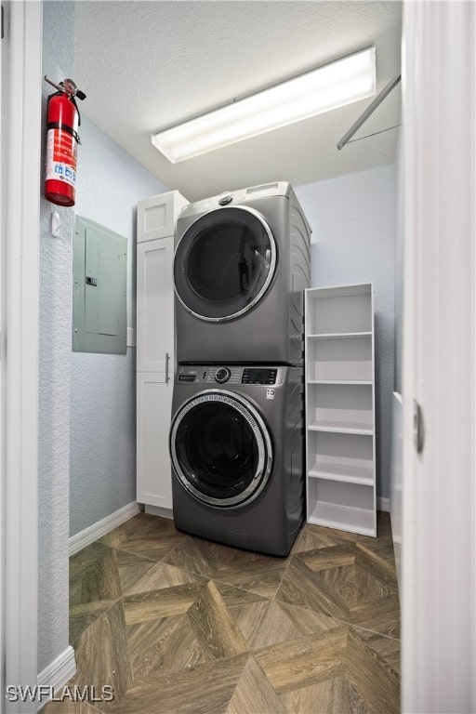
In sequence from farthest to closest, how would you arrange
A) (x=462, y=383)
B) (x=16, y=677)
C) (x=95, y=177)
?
(x=95, y=177) → (x=16, y=677) → (x=462, y=383)

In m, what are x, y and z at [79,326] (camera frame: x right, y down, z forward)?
(-0.89, -0.17, 1.78)

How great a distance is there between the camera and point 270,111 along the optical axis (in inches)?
68.7

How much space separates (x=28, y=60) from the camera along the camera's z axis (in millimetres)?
849

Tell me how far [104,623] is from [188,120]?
251 cm

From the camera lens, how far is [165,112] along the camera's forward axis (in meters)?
1.81

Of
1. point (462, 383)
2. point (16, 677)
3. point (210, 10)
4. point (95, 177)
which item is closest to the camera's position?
point (462, 383)

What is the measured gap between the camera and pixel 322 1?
4.22ft

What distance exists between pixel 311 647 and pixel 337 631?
13 centimetres

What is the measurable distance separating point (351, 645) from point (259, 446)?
773 millimetres

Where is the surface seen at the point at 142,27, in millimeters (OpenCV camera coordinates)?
(-418, -1445, 1383)

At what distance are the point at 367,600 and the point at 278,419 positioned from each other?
82 centimetres

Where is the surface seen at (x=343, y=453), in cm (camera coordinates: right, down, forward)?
(73, 66, 217)

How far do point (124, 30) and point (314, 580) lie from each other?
8.57 ft

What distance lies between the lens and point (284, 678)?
99 centimetres

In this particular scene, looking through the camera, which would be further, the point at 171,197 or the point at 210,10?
the point at 171,197

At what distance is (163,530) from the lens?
6.23ft

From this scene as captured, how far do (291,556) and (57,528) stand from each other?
118 cm

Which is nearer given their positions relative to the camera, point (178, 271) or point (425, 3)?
point (425, 3)

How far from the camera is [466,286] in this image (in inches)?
14.5

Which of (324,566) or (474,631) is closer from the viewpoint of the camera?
(474,631)

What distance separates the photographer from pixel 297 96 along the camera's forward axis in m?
1.65

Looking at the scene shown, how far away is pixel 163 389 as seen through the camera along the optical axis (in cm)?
203
